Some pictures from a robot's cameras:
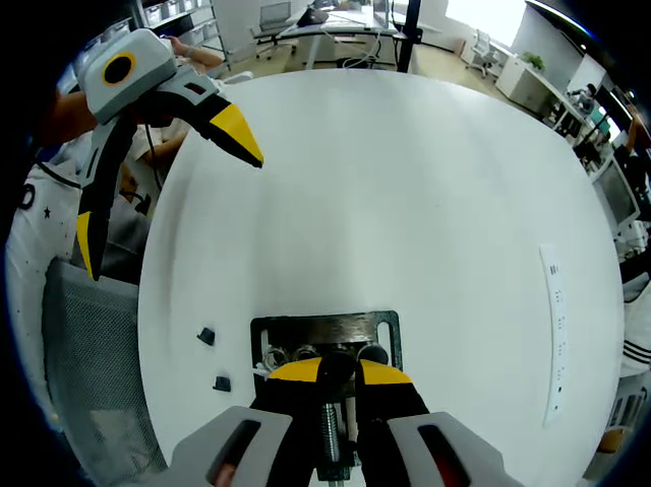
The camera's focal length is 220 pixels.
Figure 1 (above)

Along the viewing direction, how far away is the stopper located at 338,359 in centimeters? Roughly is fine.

12

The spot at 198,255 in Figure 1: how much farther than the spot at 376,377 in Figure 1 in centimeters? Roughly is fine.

13

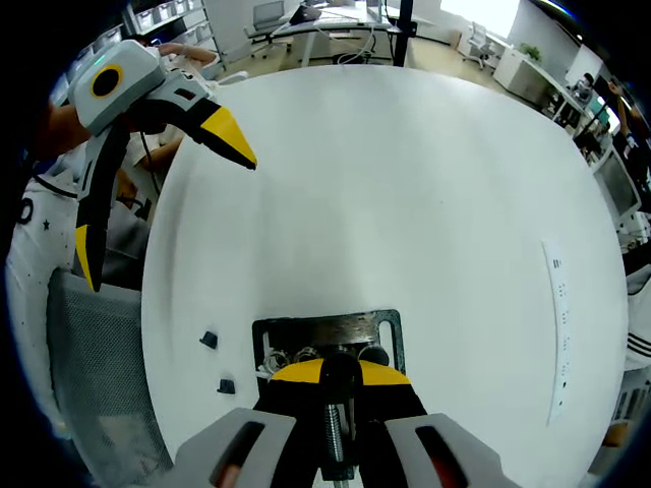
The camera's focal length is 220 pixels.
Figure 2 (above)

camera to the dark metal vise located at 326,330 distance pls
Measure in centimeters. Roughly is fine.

15

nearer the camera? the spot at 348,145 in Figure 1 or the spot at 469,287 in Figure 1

spot at 469,287 in Figure 1

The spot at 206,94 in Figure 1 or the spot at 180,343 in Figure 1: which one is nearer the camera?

spot at 206,94 in Figure 1

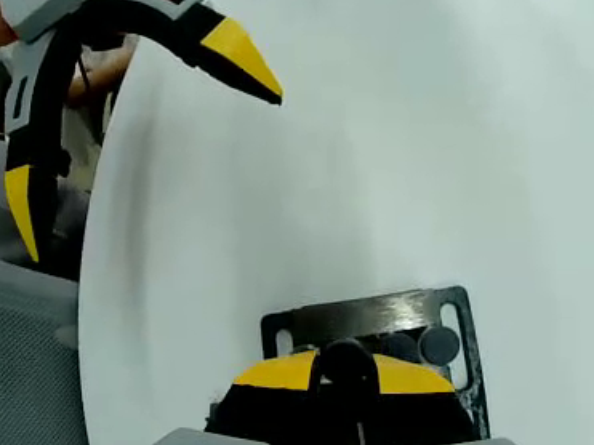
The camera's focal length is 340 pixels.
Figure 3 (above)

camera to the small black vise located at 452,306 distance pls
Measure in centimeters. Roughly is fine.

20

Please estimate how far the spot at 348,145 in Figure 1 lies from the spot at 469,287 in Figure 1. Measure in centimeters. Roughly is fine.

23

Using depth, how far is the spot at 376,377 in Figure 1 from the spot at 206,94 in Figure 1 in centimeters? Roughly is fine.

20

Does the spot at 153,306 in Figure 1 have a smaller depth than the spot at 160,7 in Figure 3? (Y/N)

N

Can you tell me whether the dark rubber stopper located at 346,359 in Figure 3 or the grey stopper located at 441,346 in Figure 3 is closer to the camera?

dark rubber stopper

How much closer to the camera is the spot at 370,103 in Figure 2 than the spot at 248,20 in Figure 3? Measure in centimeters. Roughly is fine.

7

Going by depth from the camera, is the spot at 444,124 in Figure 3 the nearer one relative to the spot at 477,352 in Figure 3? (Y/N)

N

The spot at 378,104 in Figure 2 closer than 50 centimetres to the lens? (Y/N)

Y

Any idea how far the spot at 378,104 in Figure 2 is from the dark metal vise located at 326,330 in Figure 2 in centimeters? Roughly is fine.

34

